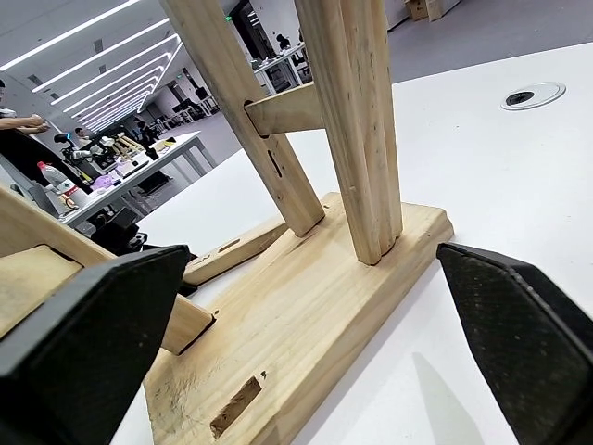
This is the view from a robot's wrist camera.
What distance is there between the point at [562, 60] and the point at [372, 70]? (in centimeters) 35.2 centimeters
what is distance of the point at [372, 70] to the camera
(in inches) 5.0 inches
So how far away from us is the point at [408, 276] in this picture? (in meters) 0.189 meters
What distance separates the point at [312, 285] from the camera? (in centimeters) 20.6 centimeters
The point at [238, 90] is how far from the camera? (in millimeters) 206 millimeters
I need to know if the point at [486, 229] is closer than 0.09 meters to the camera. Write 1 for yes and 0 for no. 0
